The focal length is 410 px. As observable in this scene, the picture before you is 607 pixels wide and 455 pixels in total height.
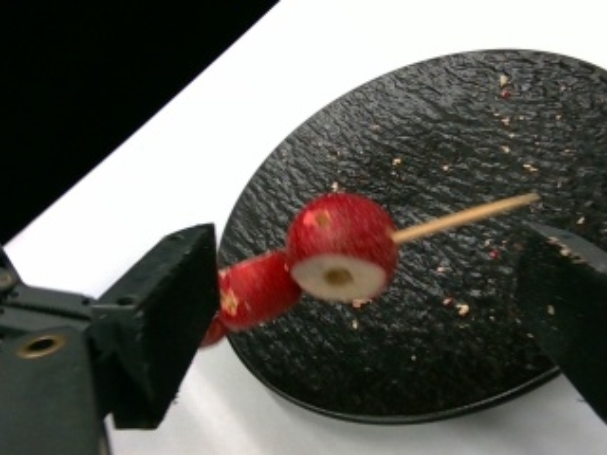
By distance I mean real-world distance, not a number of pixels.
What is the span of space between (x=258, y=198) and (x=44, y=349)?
190 millimetres

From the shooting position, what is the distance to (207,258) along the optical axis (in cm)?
9.0

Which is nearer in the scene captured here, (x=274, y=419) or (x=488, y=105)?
(x=274, y=419)

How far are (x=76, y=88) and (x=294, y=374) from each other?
879 millimetres

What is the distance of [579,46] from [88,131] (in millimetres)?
907

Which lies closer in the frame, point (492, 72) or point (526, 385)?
point (526, 385)

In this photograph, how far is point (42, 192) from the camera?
2.988ft

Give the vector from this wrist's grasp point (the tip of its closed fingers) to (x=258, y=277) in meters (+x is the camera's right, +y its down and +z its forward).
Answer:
(-0.030, 0.008, 0.008)

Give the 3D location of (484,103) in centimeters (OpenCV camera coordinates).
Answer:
(9.5, -6.5, 20.8)

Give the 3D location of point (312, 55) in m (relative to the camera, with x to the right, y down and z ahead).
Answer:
(0.009, -0.164, 0.392)

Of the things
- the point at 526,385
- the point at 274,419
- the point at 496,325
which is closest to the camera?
the point at 526,385

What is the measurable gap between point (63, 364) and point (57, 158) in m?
0.971

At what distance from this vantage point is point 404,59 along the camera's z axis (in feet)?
1.002

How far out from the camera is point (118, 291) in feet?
0.233

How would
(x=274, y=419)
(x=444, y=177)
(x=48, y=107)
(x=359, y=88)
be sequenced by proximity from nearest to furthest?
(x=274, y=419) < (x=444, y=177) < (x=359, y=88) < (x=48, y=107)

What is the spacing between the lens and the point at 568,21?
0.778 feet

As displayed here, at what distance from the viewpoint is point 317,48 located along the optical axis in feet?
1.307

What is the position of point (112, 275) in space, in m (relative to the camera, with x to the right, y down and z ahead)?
(-0.145, 0.037, 0.325)

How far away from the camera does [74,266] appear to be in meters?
0.366

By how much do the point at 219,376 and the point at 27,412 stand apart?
0.165 metres

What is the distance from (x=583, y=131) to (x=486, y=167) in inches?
1.62

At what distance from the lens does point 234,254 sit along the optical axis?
0.227 m

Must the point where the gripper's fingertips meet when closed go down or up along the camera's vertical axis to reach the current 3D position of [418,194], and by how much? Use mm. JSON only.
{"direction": "up", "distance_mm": 23}

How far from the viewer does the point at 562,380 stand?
0.427 ft

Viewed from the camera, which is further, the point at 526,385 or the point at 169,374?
the point at 526,385

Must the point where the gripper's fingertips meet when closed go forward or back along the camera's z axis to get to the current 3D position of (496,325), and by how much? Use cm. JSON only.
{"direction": "forward", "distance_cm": 2.6}

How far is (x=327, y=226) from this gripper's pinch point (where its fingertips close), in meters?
0.012
